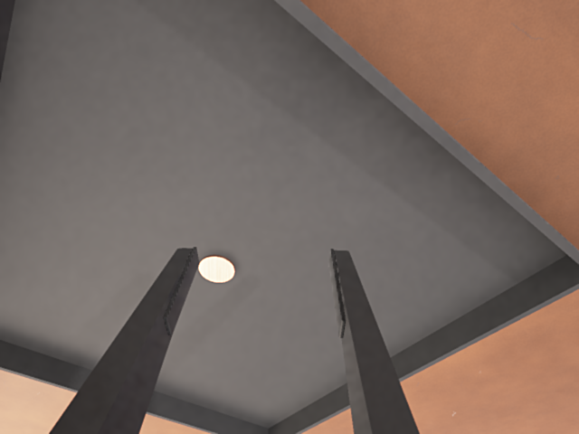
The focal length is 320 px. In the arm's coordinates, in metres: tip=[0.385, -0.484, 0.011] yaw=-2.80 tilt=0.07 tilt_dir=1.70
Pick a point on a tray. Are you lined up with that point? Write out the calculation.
Tray: at (247, 186)
Where the gripper would land: (270, 207)
Gap right in the image ~ -0.010 m
Gap up in the image ~ 0.011 m
Image right, in the arm's axes = (cos(yaw), sin(yaw)) = (cos(-2.80), sin(-2.80)) = (-0.942, -0.335)
Image up, in the arm's axes = (-sin(yaw), cos(yaw)) = (0.335, -0.942)
Move = gap right * image right + gap up * image up = -0.010 * (-0.942, -0.335) + 0.011 * (0.335, -0.942) = (0.013, -0.007) m
Goal = tip + move = (0.385, -0.484) + (0.013, -0.007) = (0.398, -0.491) m
Length of the move = sqrt(0.013**2 + (-0.007)**2) = 0.015 m
Lined up (within 0.02 m)? 0.015 < 0.02, so yes
